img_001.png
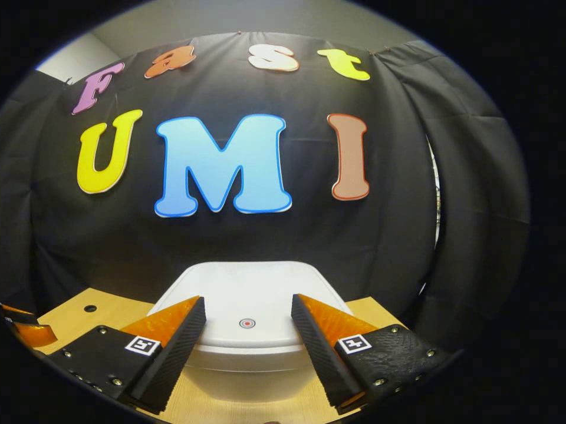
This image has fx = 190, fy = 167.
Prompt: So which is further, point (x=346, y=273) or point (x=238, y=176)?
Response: point (x=346, y=273)

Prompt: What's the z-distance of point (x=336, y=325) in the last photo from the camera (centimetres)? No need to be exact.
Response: 9cm

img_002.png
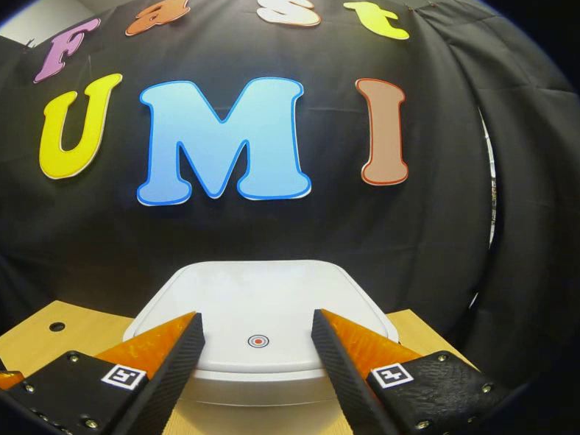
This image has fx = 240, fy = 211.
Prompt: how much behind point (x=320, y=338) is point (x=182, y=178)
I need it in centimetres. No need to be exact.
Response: 28cm

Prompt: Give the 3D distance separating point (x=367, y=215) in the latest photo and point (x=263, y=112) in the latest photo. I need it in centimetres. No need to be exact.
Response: 33cm

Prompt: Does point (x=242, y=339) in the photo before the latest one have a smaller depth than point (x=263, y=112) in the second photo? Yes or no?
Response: yes

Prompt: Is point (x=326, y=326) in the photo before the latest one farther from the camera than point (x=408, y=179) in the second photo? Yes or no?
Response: no

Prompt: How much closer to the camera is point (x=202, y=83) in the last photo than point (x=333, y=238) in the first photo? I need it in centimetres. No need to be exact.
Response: 14cm

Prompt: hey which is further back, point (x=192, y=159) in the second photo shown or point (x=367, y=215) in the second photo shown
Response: point (x=367, y=215) in the second photo shown

